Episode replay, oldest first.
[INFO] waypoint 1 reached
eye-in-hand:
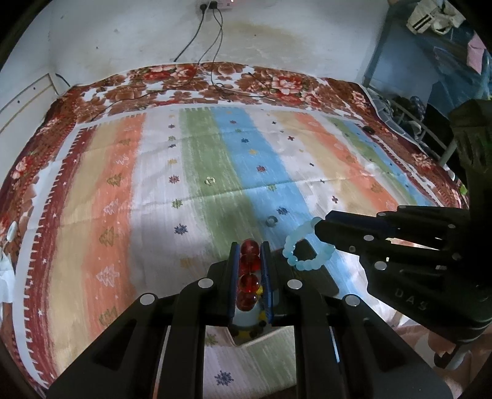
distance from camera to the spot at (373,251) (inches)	3.5
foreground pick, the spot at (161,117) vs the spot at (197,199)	spot at (197,199)
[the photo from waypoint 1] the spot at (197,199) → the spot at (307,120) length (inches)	22.2
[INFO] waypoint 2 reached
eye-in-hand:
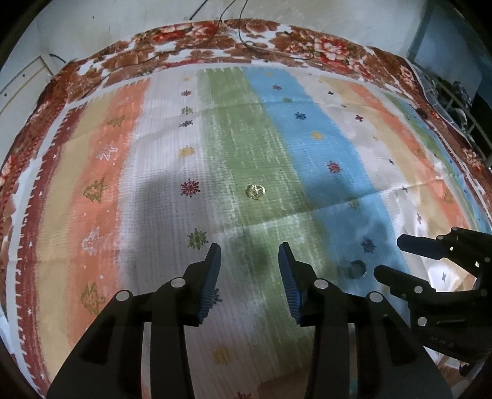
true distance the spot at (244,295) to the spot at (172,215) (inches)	4.3
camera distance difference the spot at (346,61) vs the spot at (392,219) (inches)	13.4
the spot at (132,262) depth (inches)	6.1
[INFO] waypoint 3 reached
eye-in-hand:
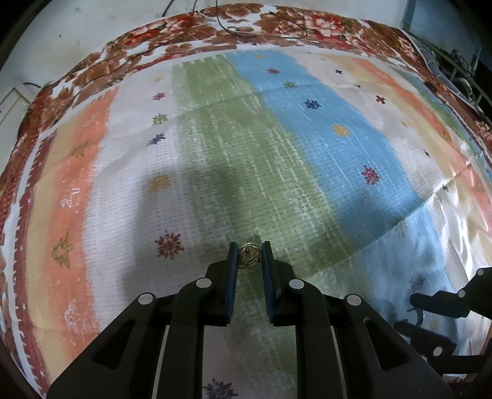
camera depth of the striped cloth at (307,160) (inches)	6.5
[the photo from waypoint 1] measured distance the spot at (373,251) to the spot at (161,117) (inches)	24.3
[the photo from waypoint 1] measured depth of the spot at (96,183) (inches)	12.1
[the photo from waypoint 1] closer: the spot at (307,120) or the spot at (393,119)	spot at (307,120)
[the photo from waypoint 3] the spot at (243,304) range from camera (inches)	4.5
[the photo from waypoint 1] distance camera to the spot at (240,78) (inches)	31.1
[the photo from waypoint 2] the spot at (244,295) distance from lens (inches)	6.2
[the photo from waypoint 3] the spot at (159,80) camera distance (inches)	9.8
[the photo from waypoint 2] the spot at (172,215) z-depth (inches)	7.4
